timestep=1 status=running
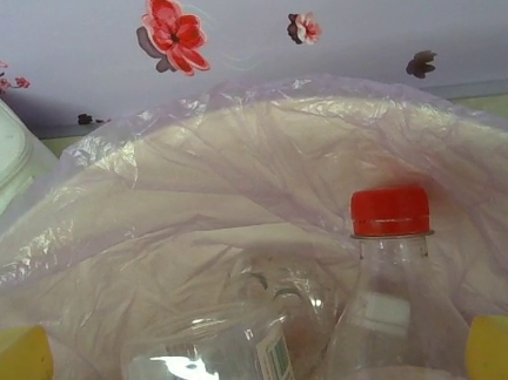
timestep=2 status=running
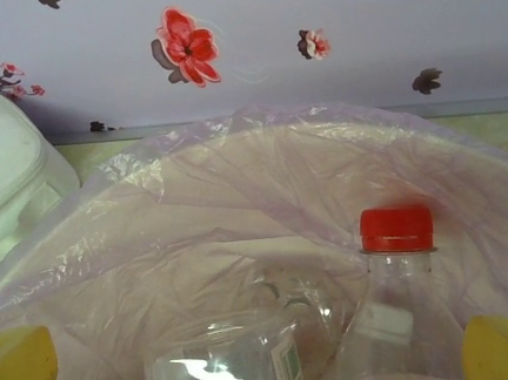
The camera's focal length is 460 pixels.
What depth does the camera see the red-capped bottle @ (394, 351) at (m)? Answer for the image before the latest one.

about 0.174 meters

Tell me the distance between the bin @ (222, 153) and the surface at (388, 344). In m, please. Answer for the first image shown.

about 0.097 meters

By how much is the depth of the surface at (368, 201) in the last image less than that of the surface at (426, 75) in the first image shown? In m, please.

0.334 meters

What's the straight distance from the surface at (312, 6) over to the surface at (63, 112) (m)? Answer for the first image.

about 0.414 meters

